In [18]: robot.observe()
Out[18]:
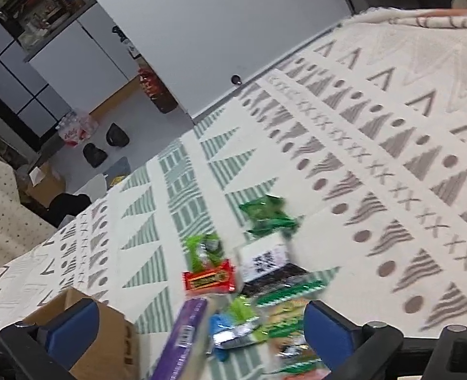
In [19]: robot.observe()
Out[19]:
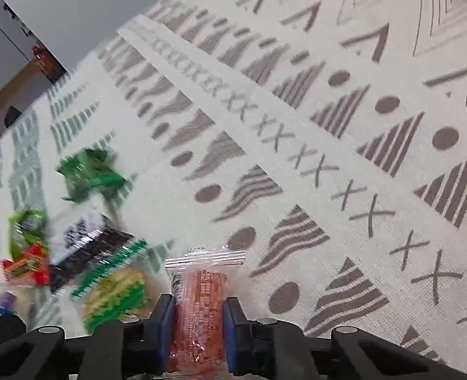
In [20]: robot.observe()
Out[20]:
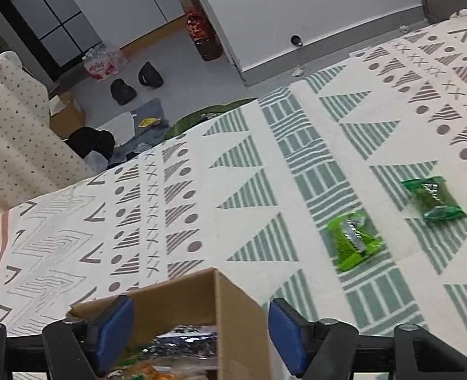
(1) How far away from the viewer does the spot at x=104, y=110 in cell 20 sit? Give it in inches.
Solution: 78.0
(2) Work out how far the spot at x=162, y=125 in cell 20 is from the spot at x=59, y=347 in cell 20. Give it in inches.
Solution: 61.0
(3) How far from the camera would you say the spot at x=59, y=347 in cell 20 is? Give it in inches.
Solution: 2.9
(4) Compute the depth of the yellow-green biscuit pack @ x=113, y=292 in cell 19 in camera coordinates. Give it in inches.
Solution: 7.7
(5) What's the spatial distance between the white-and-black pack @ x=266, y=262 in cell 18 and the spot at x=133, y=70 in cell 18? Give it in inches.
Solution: 99.3
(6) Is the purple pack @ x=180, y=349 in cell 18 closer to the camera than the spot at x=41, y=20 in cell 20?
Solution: Yes
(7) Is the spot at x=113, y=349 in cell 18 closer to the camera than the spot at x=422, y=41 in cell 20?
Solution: Yes
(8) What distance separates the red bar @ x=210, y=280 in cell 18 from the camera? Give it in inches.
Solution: 14.8
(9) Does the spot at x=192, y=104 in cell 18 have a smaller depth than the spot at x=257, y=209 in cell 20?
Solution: No
